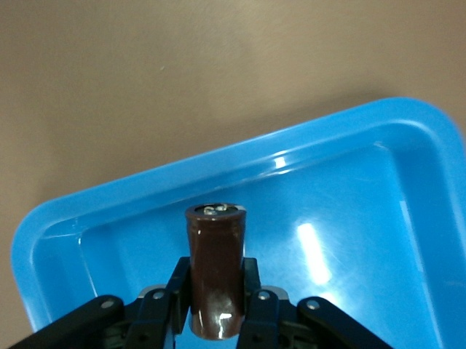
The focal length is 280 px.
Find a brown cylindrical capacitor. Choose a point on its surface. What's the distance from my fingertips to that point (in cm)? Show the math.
Where the fingertips would meet: at (217, 284), depth: about 16.4 cm
Brown cylindrical capacitor: at (215, 225), depth: about 12.6 cm
Ahead = object depth - fingertip depth = 12.6 - 16.4 = -3.8 cm
Right of the fingertips: about 0.2 cm
Down from the fingertips: about -4.1 cm
Straight-line distance = sqrt(ahead^2 + right^2 + down^2) = sqrt((-3.8)^2 + 0.2^2 + (-4.1)^2) = 5.6 cm
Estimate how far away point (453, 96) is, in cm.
17.7
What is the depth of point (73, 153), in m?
0.189
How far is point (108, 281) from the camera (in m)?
0.190
